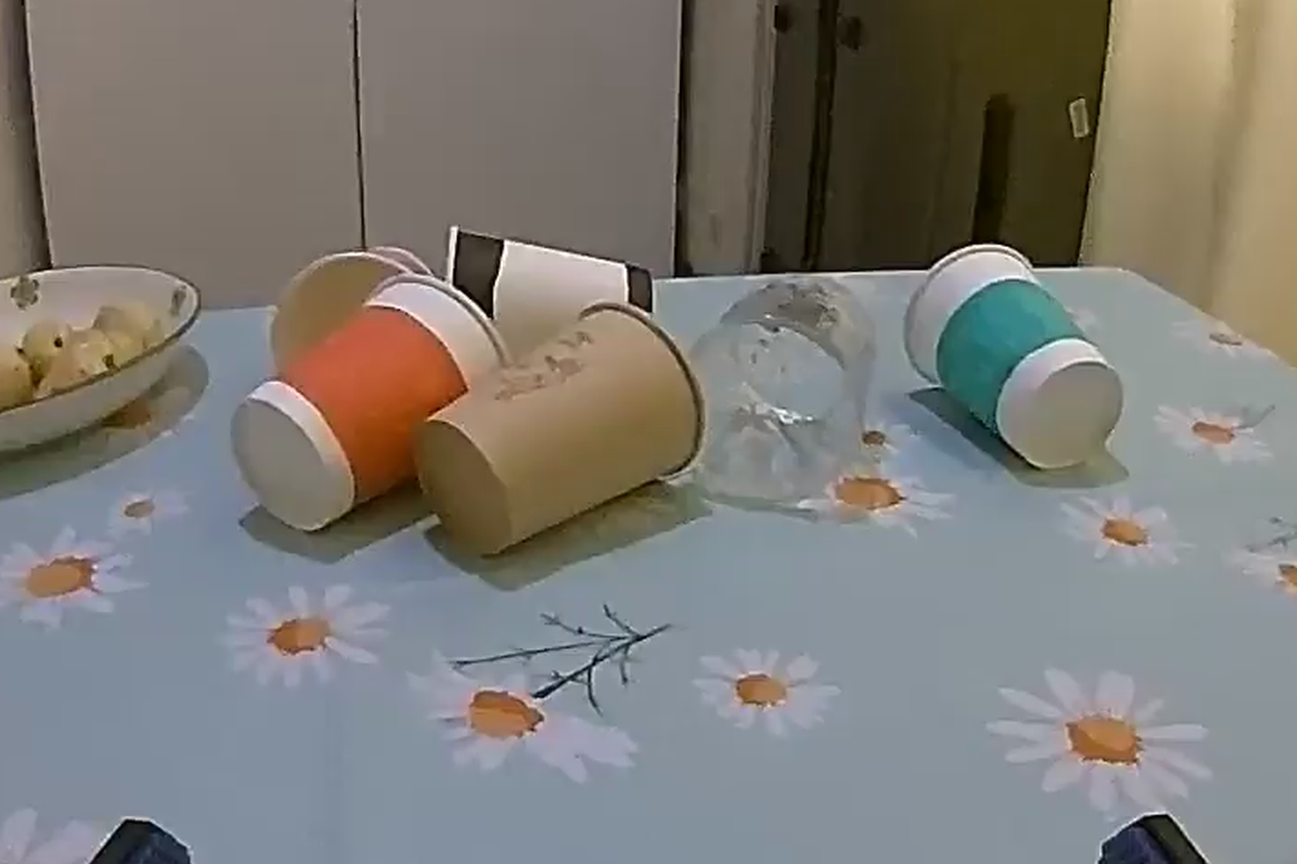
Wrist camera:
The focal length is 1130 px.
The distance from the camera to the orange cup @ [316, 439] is 14.6 inches.
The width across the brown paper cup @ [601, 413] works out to 2.2 inches.
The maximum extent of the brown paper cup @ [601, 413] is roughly 4.1 inches.
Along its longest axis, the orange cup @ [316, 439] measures 4.3 inches.
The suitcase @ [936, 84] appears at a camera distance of 49.8 inches.
